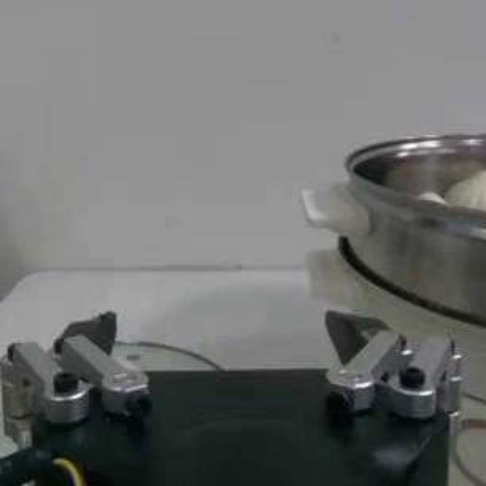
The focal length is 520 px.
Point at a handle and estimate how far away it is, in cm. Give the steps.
Position in the image: (334, 213)
Endpoints: (307, 220), (364, 208)
Apparent size = √((364 − 307)² + (220 − 208)²) = 58 px
Actual size ≈ 4.3 cm
Depth = focal length × actual size / apparent size = 520 × 4.3 / 58 = 38.6 cm
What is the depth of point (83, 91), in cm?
71.7
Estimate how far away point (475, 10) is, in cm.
65.4
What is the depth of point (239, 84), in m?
0.701
